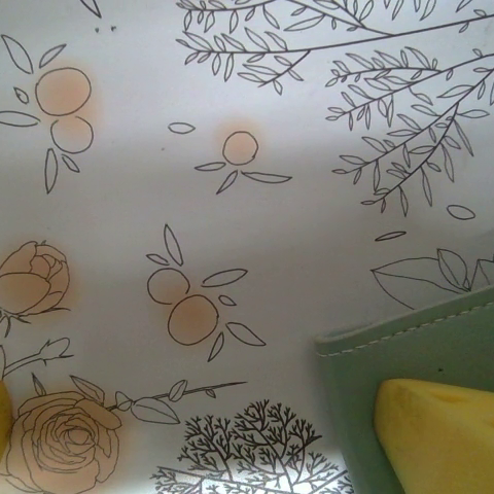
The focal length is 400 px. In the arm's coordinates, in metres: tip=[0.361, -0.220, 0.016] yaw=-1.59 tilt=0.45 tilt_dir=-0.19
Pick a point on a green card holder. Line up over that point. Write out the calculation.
Green card holder: at (466, 342)
Going straight down, the gripper lands at: (207, 389)
Error right in the image: about 0.056 m
Error up in the image: about 0.013 m
Image right, in the arm's axes = (cos(yaw), sin(yaw)) = (cos(-1.59), sin(-1.59)) = (-0.019, -1.000)
Image up, in the arm's axes = (-sin(yaw), cos(yaw)) = (1.000, -0.019)
Move = error right * image right + error up * image up = 0.056 * (-0.019, -1.000) + 0.013 * (1.000, -0.019) = (0.012, -0.056) m
New position = tip + move = (0.361, -0.220) + (0.012, -0.056) = (0.373, -0.276) m
Length of the move = sqrt(0.012^2 + (-0.056)^2) = 0.057 m
Already lined up (within 0.02 m)? 0.057 >= 0.02, so no
